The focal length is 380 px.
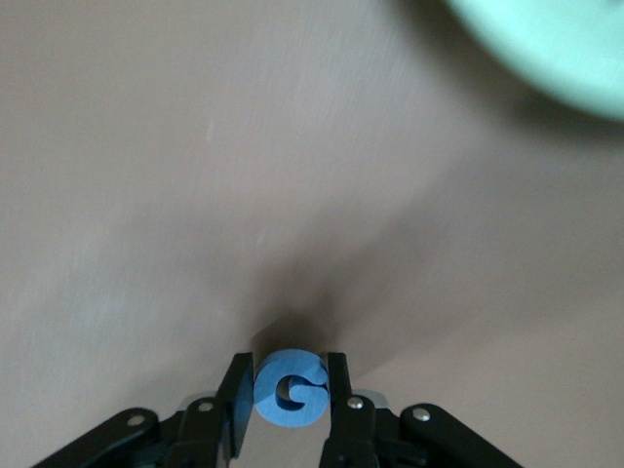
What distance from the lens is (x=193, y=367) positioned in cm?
16.4

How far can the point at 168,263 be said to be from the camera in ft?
0.51

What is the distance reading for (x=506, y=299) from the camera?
0.16 metres

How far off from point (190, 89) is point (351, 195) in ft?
0.25

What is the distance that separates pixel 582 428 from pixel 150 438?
0.604 feet

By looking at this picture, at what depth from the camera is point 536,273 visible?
0.519 feet

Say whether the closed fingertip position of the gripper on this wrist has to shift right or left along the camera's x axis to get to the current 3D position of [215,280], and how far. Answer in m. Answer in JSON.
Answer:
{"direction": "left", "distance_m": 0.030}

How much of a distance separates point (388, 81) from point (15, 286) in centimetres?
17.5

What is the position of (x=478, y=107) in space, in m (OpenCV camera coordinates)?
(0.064, -0.050, 0.146)

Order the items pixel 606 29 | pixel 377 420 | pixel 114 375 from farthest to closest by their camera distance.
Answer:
1. pixel 114 375
2. pixel 606 29
3. pixel 377 420

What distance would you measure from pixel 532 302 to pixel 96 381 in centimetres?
19.4

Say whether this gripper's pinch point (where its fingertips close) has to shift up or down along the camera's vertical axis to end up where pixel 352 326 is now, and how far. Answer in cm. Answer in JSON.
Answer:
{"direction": "up", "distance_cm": 2.1}

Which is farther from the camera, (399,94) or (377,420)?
(399,94)

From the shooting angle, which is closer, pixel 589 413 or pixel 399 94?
pixel 399 94

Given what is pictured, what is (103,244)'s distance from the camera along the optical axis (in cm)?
15.5

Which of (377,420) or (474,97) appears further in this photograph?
(474,97)

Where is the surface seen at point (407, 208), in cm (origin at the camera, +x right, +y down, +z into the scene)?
(3.8, -1.1, 15.3)

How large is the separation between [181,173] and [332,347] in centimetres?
9.6

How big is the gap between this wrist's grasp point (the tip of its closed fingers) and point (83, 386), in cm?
9.2

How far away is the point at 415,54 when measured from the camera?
0.14 m

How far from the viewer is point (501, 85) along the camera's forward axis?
14.4cm

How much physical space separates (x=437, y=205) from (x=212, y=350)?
113 mm

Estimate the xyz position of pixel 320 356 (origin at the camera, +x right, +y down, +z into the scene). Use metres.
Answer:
(0.003, 0.052, 0.164)

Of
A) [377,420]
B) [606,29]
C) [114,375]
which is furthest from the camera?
[114,375]

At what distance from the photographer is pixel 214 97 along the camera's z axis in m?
0.15

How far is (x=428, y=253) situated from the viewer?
0.513ft

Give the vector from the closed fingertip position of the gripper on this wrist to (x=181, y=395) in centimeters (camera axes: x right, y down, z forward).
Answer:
(-4.8, 1.1, 0.3)
